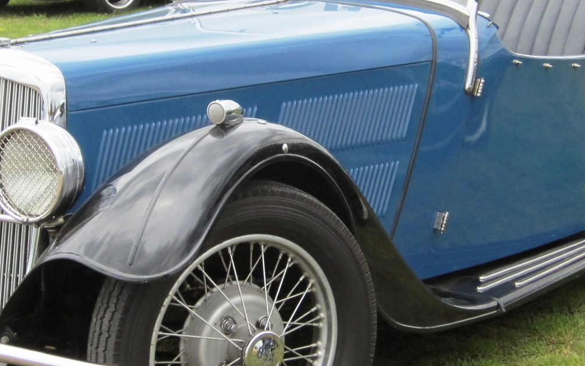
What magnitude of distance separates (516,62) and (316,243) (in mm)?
1369

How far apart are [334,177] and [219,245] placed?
462 millimetres

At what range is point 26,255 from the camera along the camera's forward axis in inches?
118

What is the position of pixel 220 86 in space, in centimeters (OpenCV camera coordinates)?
(-21, -28, 326)

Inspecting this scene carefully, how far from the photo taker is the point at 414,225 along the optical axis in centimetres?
383

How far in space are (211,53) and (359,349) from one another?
939mm

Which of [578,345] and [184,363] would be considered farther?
[578,345]

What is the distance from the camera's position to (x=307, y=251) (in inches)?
120

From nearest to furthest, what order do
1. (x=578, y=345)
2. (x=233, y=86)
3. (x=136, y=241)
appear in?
(x=136, y=241) → (x=233, y=86) → (x=578, y=345)

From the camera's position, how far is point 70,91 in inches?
116

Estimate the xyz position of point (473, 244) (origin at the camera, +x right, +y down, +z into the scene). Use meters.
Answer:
(0.63, 0.22, 4.05)

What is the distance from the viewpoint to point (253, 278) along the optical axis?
317 centimetres

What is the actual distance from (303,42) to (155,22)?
0.55 metres

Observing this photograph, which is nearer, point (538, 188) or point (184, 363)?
point (184, 363)

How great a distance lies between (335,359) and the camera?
3.17 metres

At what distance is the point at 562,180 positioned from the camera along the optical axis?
439cm

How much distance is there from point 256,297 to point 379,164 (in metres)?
0.84

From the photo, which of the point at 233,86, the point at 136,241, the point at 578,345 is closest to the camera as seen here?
the point at 136,241

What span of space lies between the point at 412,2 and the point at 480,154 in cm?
58

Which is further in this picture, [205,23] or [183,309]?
[205,23]

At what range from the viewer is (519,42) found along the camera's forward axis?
492 cm

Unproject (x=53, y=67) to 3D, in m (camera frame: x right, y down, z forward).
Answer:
(-0.63, -0.30, 2.96)

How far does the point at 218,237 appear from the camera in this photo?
9.35ft
